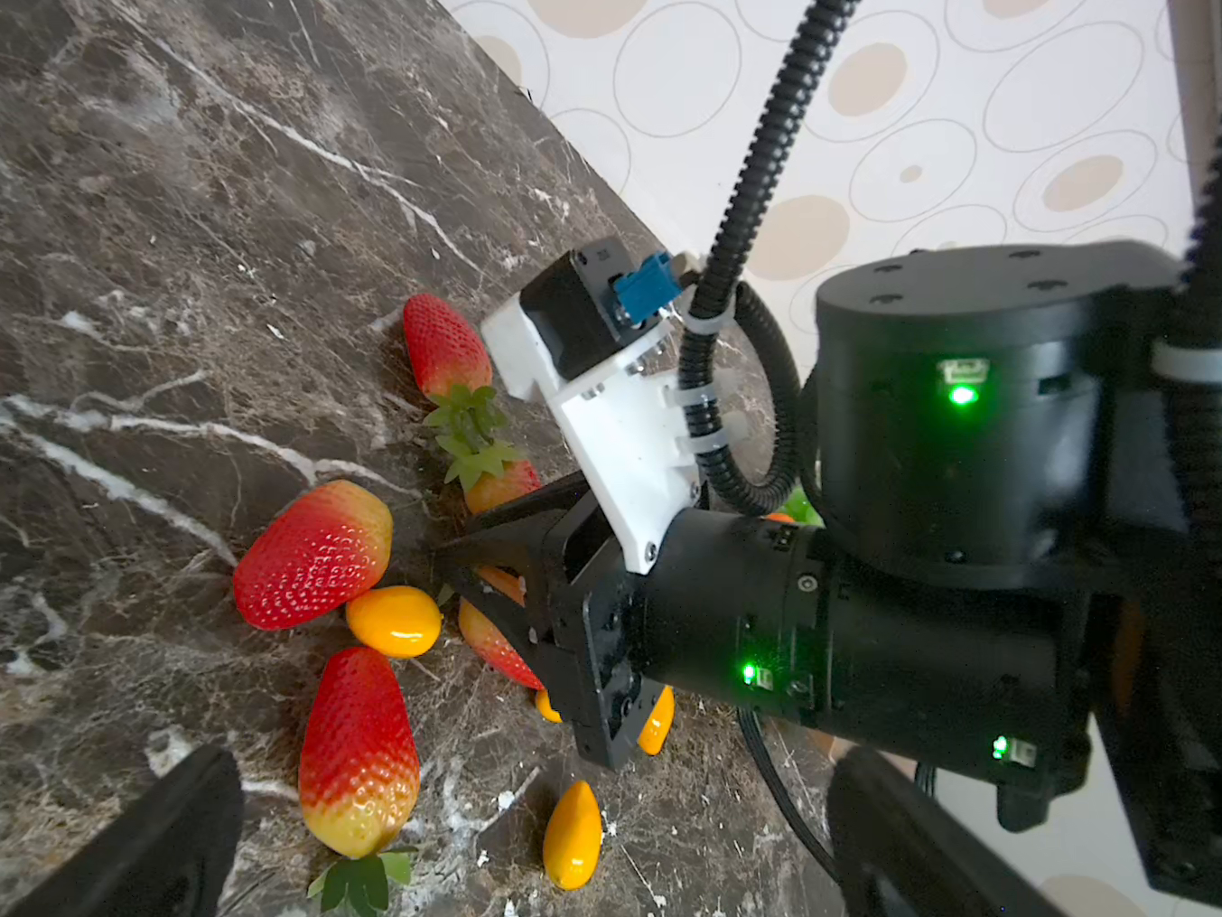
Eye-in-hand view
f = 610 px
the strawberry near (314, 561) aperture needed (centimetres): 4
